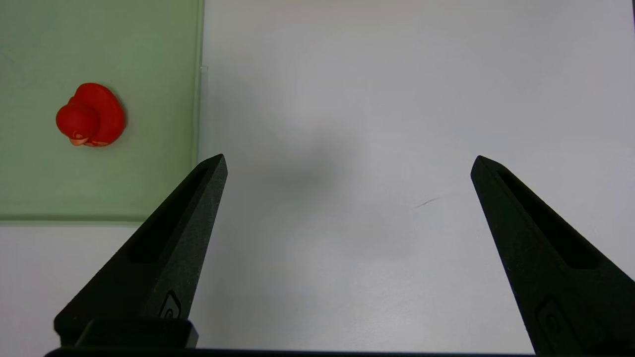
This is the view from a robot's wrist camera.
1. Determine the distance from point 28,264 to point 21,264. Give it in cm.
0.5 cm
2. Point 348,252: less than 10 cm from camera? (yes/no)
No
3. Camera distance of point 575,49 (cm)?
30.2 cm
